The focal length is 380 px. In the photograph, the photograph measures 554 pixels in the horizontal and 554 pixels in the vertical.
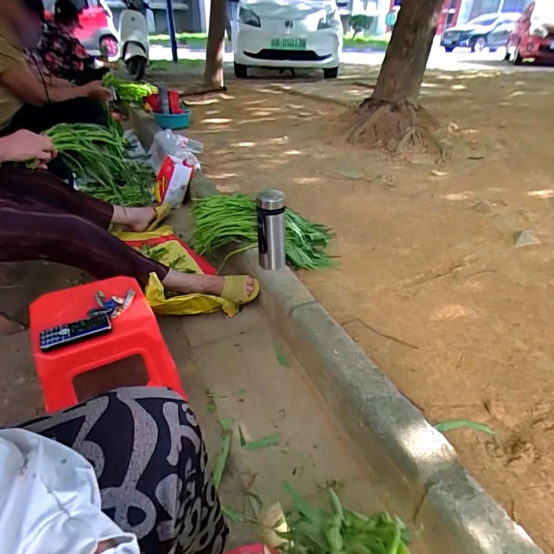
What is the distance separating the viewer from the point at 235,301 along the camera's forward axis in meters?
1.167

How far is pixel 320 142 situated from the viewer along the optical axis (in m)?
2.353

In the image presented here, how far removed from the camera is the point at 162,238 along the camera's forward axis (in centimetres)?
148.6

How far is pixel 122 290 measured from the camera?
83.8 centimetres

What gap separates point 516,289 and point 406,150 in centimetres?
129.2

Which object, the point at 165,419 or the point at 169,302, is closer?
the point at 165,419

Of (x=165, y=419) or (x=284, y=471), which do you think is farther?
(x=284, y=471)

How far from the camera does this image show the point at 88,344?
717mm

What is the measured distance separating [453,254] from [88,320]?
1163mm

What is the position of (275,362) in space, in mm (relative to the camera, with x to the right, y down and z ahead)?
(-4, 230, 1017)

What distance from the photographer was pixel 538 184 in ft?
6.231

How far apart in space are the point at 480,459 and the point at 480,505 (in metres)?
0.150

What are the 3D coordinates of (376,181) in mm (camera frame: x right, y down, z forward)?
(508, -486, 1922)

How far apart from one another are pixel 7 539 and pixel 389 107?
2755 mm

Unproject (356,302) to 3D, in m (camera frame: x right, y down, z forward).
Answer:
(0.236, 0.075, 1.112)

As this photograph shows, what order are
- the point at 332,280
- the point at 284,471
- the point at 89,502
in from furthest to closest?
the point at 332,280
the point at 284,471
the point at 89,502

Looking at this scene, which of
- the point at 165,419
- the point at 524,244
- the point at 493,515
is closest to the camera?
the point at 165,419

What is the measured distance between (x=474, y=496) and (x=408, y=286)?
26.41 inches

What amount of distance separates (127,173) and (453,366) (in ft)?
3.598

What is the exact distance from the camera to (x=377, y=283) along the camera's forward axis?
3.906ft

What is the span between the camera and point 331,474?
76.8 centimetres

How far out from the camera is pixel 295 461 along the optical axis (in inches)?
30.93

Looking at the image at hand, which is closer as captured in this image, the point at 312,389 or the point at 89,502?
the point at 89,502
